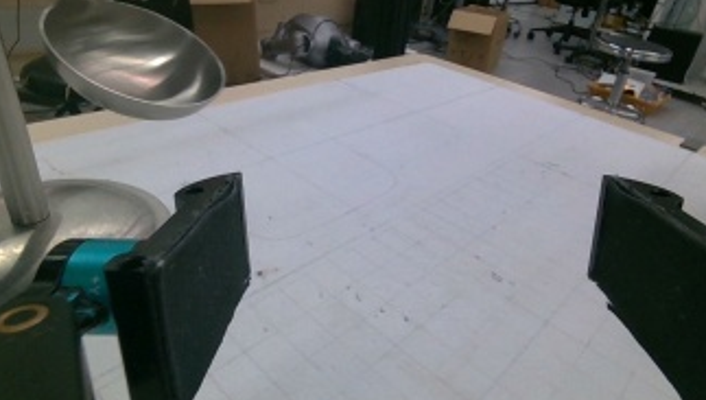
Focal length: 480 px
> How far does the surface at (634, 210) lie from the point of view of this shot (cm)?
Around 8.7 cm.
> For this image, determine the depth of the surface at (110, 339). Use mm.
237 mm, roughly.
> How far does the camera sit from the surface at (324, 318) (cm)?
Around 26.0 cm.
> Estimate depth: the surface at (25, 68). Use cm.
Roughly 111.6 cm from the viewpoint.
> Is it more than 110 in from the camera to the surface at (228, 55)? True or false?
false
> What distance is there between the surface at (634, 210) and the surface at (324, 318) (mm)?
About 197 mm apart.
